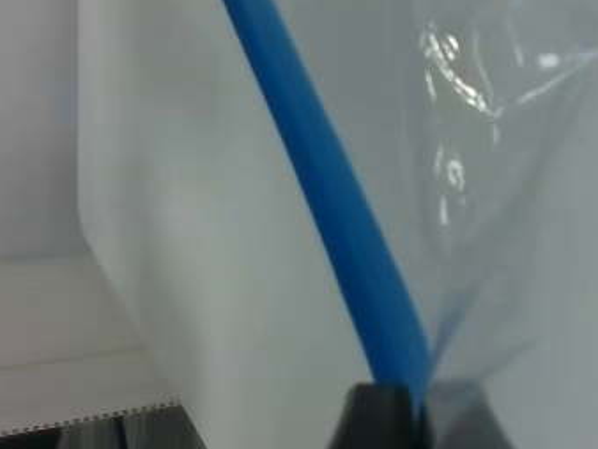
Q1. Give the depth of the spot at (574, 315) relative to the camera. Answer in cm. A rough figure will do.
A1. 31 cm

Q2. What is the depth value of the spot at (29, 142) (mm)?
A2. 885 mm

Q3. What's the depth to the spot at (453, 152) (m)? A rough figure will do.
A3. 0.35 m

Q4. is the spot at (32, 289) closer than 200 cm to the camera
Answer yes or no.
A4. Yes

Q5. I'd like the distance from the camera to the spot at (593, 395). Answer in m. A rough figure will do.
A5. 0.30 m

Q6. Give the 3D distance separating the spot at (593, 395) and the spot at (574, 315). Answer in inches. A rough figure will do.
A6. 1 in

